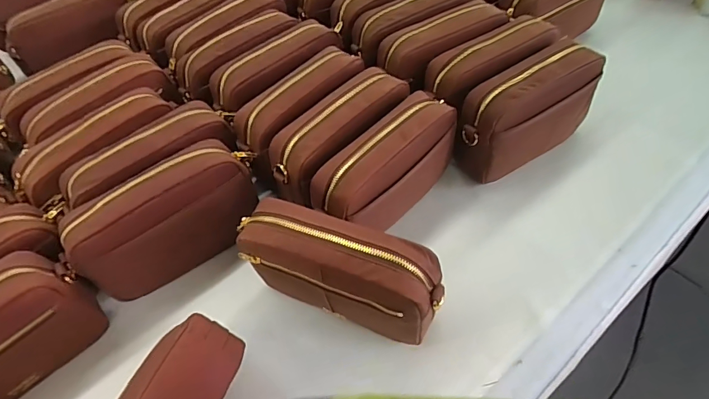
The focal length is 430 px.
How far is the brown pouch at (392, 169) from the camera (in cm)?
48.5
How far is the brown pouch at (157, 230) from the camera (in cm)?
47.8
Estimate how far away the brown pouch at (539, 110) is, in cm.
53.9
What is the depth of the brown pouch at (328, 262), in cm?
42.4
